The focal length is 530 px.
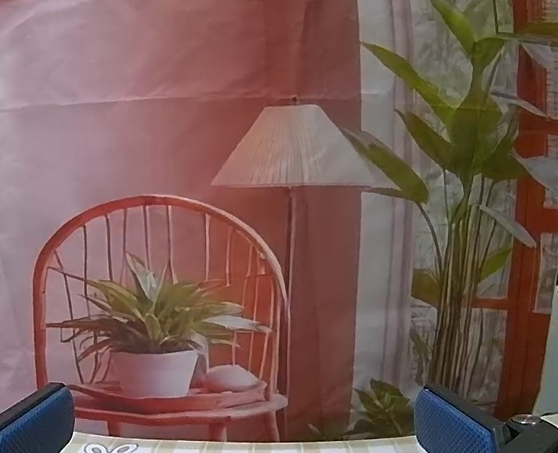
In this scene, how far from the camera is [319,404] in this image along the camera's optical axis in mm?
852

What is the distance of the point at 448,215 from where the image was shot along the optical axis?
0.806 m

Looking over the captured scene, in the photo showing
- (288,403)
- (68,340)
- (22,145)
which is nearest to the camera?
(22,145)

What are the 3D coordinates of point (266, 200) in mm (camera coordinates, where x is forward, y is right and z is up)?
(768, -18, 38)

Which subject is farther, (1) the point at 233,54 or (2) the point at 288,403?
(2) the point at 288,403

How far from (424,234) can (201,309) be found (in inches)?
14.40

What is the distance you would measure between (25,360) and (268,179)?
485 mm

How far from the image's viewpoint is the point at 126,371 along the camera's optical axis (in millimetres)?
795

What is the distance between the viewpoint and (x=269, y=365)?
0.827 metres

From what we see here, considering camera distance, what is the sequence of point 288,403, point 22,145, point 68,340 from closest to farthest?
point 22,145
point 68,340
point 288,403

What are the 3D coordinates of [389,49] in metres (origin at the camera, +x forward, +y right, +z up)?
(0.746, 0.166, 0.264)

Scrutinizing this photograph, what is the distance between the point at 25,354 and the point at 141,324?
8.13 inches

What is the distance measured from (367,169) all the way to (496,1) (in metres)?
0.361

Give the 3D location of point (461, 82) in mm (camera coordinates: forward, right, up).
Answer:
(768, 285, 226)

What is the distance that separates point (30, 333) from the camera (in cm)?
76.1

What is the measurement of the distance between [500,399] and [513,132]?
474 mm

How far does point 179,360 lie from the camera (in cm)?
80.3

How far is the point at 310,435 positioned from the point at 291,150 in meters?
0.483

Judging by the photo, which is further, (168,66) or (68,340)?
(68,340)

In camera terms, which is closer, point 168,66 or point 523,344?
point 168,66

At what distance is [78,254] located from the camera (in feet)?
2.453

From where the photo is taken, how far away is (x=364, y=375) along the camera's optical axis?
848 mm

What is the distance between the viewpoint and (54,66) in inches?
27.20
